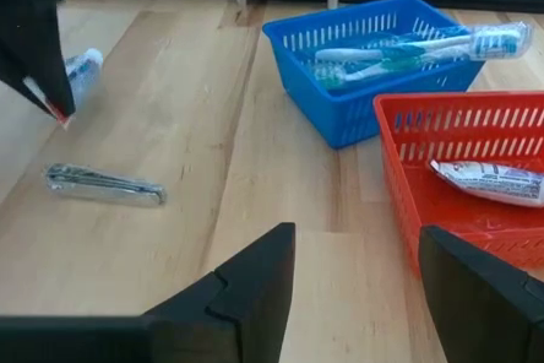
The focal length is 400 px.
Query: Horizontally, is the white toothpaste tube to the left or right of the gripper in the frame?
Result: right
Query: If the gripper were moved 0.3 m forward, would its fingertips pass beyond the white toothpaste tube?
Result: yes
